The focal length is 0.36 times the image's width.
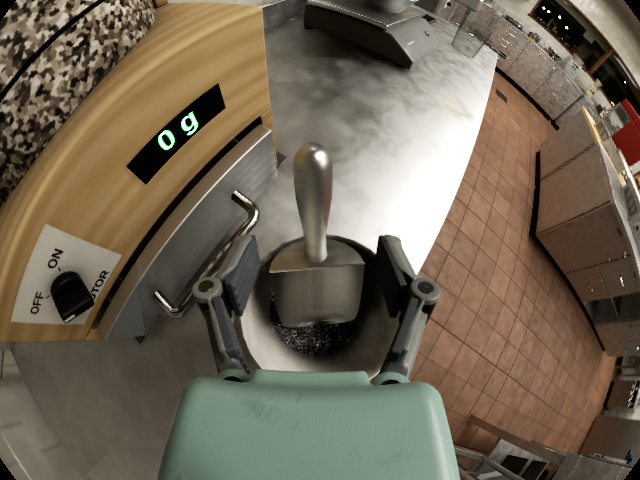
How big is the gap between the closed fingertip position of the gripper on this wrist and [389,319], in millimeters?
117

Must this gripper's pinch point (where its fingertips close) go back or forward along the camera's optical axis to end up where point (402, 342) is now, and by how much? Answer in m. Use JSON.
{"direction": "back", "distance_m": 0.063}

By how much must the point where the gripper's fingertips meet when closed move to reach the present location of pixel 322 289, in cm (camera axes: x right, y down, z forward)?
(0.4, 3.9, 9.8)

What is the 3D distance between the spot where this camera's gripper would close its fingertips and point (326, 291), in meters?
0.107

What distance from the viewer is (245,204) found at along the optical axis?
231mm

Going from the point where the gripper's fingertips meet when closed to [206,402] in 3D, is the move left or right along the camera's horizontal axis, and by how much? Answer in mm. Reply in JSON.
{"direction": "left", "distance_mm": 26}

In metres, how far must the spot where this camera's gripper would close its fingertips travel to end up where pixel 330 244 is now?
0.052

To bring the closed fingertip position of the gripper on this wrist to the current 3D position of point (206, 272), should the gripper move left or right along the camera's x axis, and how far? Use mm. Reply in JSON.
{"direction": "left", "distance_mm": 109}

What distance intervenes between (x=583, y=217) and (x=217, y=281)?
1.949 m

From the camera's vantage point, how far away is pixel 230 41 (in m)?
0.114

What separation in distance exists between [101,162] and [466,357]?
5.408 ft

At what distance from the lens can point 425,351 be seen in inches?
43.80

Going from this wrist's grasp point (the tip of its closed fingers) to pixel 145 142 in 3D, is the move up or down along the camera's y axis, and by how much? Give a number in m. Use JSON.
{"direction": "up", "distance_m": 0.077}

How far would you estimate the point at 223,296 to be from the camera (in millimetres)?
99

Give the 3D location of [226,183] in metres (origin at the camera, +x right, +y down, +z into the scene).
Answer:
(-0.091, -0.055, 0.210)

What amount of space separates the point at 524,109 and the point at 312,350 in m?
3.889

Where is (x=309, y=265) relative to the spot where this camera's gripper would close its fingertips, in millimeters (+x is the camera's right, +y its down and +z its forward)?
(-6, 7, 34)

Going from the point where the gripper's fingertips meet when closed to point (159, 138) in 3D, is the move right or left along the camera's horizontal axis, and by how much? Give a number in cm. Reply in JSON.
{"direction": "left", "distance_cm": 11.0}

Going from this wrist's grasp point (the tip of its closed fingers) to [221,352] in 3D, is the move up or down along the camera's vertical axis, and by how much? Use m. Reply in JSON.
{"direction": "down", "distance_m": 0.028}

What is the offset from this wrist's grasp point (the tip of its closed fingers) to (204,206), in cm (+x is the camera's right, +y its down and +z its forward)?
(-10.7, -4.3, 6.4)
